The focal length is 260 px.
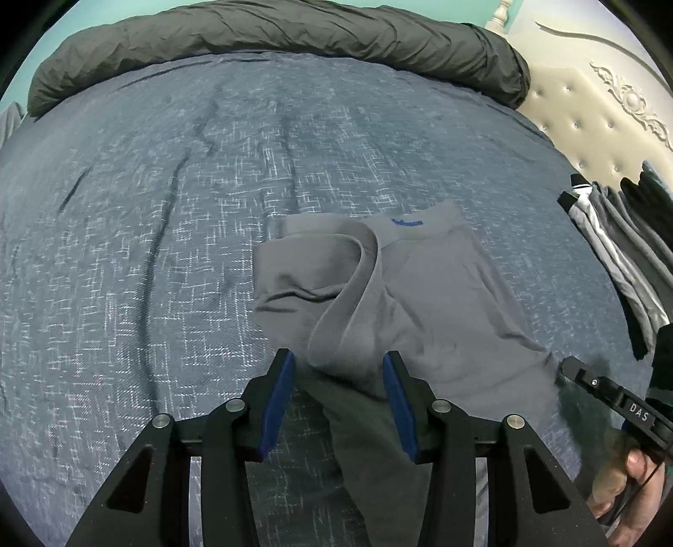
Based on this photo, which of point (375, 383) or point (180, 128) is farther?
point (180, 128)

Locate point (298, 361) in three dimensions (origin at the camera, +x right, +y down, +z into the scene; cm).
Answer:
(-2.2, 4.2, 14.1)

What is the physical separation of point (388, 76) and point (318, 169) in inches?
20.46

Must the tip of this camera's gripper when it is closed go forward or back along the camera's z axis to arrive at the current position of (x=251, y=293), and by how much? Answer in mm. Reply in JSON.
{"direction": "forward", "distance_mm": 27}

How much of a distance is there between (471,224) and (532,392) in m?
0.181

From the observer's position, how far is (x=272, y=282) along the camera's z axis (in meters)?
0.161

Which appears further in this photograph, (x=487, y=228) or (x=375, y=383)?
(x=487, y=228)

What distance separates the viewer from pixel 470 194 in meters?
0.276

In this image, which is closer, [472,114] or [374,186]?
[374,186]

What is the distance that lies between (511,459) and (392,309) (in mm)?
124

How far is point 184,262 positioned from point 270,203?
8.3 cm

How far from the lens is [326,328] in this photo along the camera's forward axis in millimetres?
143

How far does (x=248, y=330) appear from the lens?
0.475 feet

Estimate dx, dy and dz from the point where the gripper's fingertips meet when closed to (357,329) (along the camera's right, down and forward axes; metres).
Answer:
(0.012, -0.010, 0.013)

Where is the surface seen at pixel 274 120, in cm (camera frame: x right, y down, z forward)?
(-7.8, -20.6, 26.8)

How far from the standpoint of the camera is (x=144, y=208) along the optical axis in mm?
167

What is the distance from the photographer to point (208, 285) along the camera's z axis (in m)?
0.152

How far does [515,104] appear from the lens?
60.0cm

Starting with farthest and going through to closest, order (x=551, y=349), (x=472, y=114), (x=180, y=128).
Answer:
(x=472, y=114) > (x=180, y=128) > (x=551, y=349)

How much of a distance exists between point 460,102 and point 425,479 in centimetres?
78.5

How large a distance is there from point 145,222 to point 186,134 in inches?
5.76

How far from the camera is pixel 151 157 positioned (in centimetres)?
19.8

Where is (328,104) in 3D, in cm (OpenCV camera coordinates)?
(-1.3, -27.5, 32.3)

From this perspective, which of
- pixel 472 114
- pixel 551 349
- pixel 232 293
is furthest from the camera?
pixel 472 114

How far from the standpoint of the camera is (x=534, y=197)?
33.6cm

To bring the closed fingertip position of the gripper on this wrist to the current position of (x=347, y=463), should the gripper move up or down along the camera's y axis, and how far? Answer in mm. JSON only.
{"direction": "down", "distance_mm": 63}

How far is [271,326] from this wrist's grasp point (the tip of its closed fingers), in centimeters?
4.4
